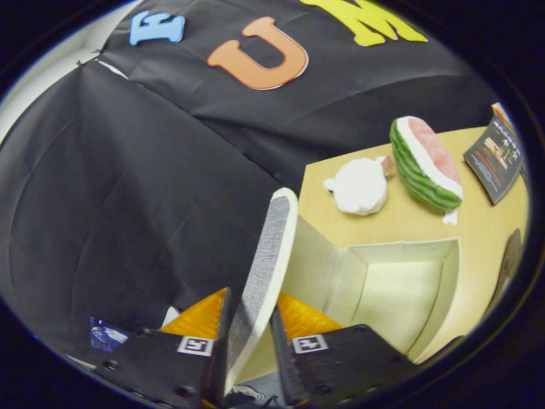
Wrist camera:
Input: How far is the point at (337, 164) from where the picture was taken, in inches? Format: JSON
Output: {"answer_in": 25.9}
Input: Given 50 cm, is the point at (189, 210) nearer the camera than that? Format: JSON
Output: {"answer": false}
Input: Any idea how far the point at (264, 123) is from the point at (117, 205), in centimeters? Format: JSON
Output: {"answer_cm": 70.9}
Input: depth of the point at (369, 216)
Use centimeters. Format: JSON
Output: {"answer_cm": 46.5}
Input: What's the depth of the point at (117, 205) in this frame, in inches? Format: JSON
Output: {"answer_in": 21.2}
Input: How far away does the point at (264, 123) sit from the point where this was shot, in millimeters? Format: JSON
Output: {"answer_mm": 713}
